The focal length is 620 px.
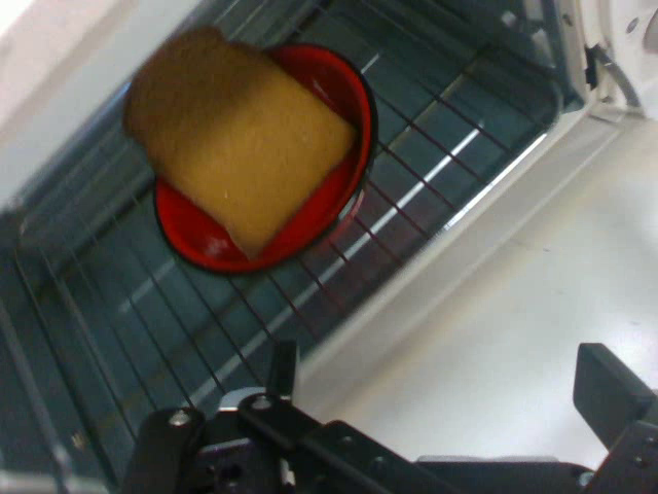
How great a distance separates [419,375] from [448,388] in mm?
20

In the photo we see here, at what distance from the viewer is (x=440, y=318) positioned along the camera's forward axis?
1.326ft

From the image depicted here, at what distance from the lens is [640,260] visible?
1.215 ft

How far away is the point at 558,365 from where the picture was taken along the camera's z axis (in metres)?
0.370

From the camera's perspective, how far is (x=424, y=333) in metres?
0.405

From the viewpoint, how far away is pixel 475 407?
38.2 cm

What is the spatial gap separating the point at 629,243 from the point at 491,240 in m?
0.079

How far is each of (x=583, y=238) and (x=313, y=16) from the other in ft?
0.932

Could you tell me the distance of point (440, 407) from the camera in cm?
39.1

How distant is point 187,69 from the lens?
0.386m

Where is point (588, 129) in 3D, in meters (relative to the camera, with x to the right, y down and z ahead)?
(0.162, -0.073, 0.393)

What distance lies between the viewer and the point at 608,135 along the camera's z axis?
393mm

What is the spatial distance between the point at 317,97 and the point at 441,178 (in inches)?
3.93

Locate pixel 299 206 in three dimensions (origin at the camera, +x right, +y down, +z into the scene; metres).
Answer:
(-0.019, -0.026, 0.396)

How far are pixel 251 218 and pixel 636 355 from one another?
239 mm

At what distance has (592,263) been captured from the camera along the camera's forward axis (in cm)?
38.1

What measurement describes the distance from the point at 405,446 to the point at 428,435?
16 millimetres

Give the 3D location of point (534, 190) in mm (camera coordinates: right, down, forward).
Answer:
(130, -35, 399)
